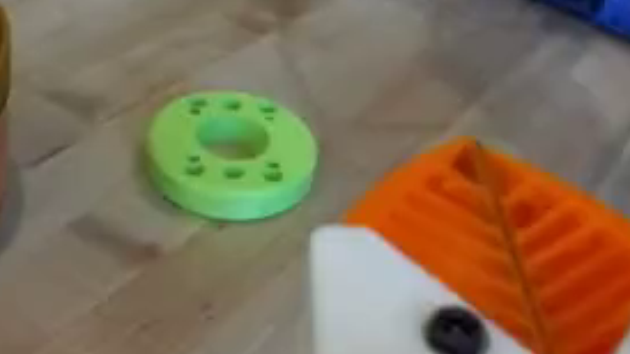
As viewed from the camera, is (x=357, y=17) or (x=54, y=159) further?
(x=357, y=17)

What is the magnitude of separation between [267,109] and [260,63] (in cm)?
8.4

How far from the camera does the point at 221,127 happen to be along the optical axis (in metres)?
0.45

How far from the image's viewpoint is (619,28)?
620 mm

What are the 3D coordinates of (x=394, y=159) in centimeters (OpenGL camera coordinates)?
(4.4, 1.0, -47.6)

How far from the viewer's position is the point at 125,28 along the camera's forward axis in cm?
53.9

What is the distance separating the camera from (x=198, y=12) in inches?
22.43

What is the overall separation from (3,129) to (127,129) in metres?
0.12

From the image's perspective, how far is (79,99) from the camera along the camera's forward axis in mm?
471

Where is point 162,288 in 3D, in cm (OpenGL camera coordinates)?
(-6.9, -5.0, -37.4)

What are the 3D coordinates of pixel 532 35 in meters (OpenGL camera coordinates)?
(0.158, 0.104, -0.619)

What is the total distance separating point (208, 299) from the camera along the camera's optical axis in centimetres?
37.4

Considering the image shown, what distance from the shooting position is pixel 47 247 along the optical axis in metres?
0.38

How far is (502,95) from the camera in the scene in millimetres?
546

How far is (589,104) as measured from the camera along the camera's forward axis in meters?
0.56

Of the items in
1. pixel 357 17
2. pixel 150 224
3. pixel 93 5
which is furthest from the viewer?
pixel 357 17

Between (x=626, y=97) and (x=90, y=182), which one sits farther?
(x=626, y=97)

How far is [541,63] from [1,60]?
0.39 meters

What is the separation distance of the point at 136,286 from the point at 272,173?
3.53 inches

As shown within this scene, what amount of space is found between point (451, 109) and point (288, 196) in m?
0.15

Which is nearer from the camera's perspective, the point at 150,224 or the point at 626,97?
the point at 150,224

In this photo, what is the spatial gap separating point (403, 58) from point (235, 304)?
0.824 feet

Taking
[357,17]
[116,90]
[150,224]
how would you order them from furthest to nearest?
[357,17] > [116,90] > [150,224]
